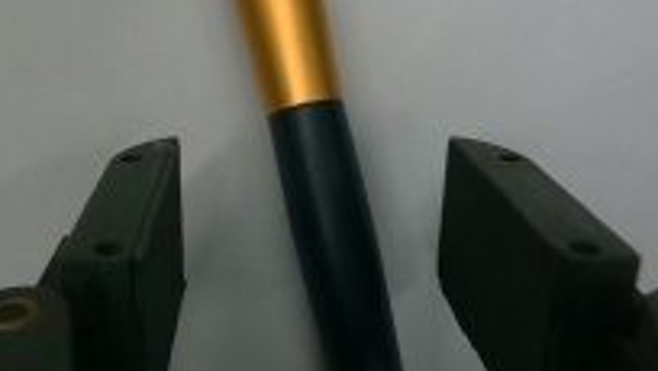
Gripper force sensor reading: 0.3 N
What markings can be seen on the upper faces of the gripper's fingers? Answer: The upper faces of the fingers have small round dark holes in them.
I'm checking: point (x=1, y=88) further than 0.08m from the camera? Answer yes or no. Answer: Yes.
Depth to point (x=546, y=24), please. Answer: 0.125m.
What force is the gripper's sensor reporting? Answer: 0.3 N
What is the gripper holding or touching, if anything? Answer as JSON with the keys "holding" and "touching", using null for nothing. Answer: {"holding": null, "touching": null}
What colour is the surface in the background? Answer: The background surface is plain light grey.
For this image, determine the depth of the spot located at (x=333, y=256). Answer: 0.111m.
